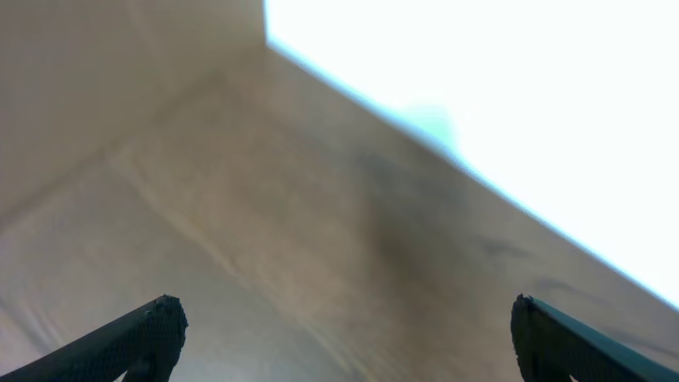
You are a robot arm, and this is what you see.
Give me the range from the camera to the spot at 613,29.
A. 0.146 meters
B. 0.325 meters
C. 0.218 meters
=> B
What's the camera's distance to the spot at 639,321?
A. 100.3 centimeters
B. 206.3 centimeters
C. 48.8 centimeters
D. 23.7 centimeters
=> C
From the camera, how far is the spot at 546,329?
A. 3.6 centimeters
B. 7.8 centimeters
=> B
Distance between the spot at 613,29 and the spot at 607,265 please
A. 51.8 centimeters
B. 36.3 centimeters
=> B
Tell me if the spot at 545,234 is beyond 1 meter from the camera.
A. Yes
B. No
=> B
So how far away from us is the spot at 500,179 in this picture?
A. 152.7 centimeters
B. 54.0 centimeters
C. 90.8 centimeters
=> B
